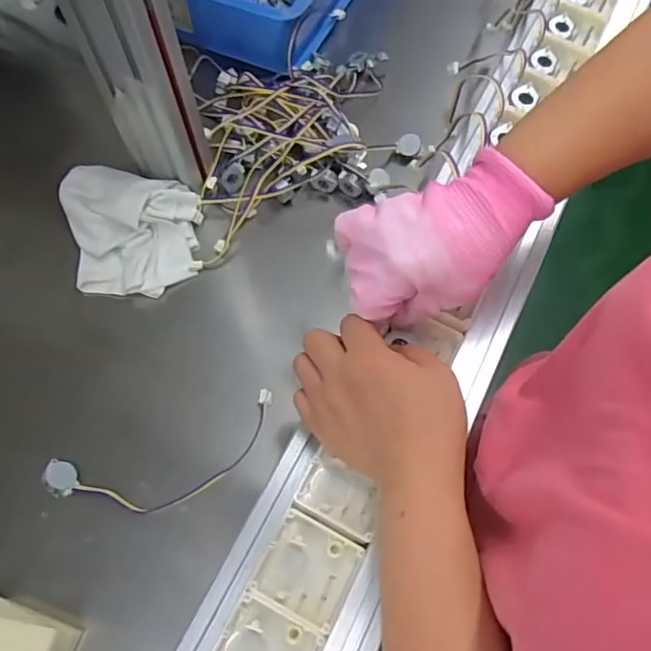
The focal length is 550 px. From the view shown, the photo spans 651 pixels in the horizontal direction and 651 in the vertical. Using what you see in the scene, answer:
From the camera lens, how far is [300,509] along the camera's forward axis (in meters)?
0.33

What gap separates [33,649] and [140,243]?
360 millimetres

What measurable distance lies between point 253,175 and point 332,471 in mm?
386

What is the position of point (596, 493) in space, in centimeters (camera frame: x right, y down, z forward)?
(10.5, 6.5, 21.2)

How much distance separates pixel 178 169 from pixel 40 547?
0.39m

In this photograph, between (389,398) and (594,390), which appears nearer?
(594,390)

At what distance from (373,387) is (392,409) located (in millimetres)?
16

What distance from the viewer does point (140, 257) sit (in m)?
0.55

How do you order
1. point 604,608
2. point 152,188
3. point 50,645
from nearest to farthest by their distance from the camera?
point 604,608, point 50,645, point 152,188

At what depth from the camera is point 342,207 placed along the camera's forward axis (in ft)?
2.06

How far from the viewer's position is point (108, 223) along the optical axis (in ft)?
1.83

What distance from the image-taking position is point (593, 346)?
0.857ft

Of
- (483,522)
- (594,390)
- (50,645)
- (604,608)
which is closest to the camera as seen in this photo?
(604,608)

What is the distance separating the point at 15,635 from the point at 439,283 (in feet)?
1.24

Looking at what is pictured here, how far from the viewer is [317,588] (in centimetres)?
32.0

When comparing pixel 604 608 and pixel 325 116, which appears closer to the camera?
pixel 604 608

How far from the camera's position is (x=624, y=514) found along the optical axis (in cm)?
19.5

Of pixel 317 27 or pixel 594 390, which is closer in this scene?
pixel 594 390

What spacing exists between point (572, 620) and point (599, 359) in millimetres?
113

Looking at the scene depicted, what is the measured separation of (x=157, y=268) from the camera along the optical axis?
557 mm

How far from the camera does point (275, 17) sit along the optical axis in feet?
1.99

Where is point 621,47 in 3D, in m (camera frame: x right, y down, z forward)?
(0.173, -0.163, 0.320)

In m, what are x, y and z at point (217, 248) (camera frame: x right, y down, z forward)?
(-0.113, -0.080, 0.575)
